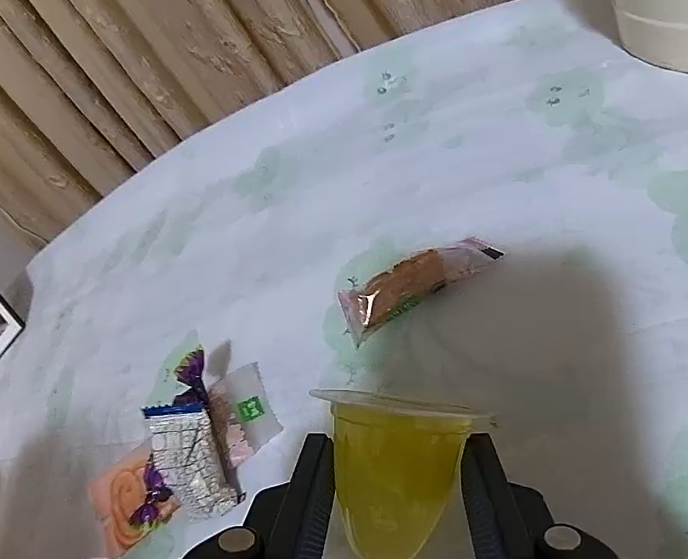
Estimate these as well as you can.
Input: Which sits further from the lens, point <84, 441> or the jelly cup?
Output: point <84, 441>
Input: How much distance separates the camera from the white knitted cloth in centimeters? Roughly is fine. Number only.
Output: White knitted cloth not found.
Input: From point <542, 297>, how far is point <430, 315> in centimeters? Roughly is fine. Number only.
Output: 4
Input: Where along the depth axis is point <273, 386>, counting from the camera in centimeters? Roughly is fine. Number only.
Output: 21
